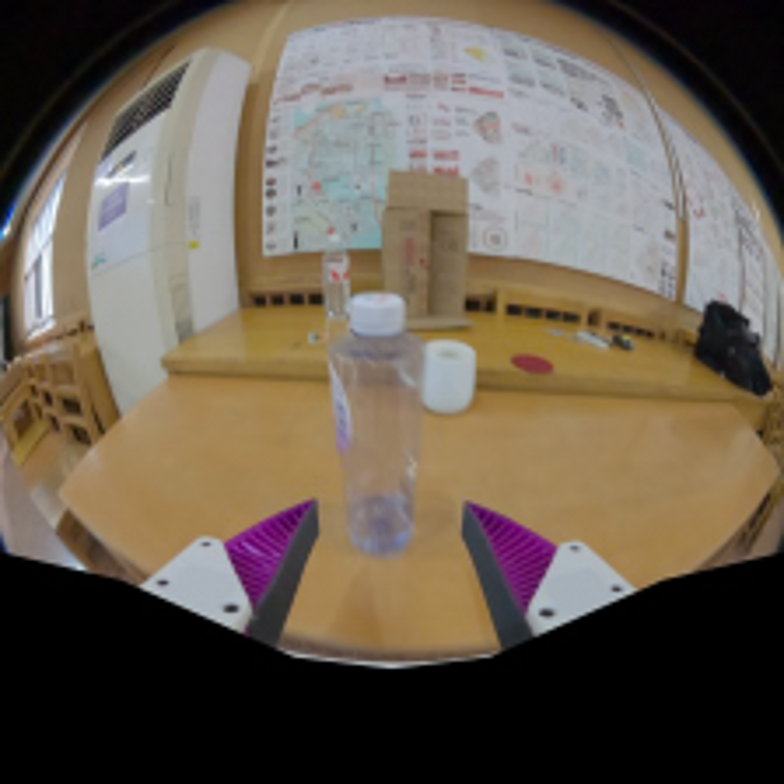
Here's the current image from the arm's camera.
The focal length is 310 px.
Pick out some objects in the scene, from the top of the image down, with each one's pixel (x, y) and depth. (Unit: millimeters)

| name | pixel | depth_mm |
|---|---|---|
| cardboard box | [425, 225] | 679 |
| clear plastic bottle | [334, 257] | 718 |
| wooden chair | [477, 295] | 965 |
| wooden chair | [295, 295] | 1021 |
| wooden chair | [547, 306] | 923 |
| wooden chair | [610, 320] | 905 |
| red round coaster | [526, 362] | 573 |
| white cup | [449, 365] | 448 |
| clear plastic bottle | [376, 369] | 174 |

